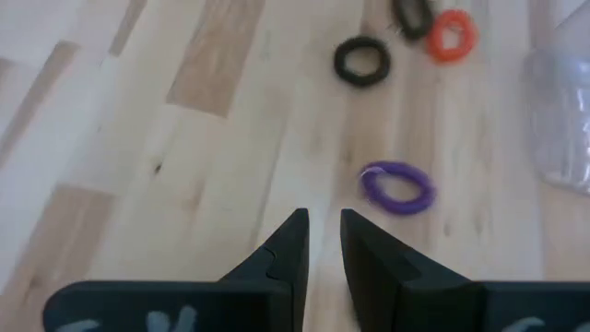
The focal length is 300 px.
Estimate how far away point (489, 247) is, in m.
0.225
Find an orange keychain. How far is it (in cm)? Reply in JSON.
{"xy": [454, 18], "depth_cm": 27.7}
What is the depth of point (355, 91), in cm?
24.6
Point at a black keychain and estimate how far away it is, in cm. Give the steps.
Pixel: (415, 31)
Endpoints: (396, 20), (433, 20)
Apparent size = 433 − 396 = 37 px
Actual size ≈ 3.4 cm
Depth = focal length × actual size ÷ apparent size = 300 × 3.4 ÷ 37 = 27.6 cm
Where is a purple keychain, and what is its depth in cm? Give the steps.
Pixel: (400, 170)
Endpoints: (363, 188), (434, 188)
Apparent size = 434 − 363 = 71 px
Actual size ≈ 5.4 cm
Depth = focal length × actual size ÷ apparent size = 300 × 5.4 ÷ 71 = 22.8 cm
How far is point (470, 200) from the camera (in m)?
0.234
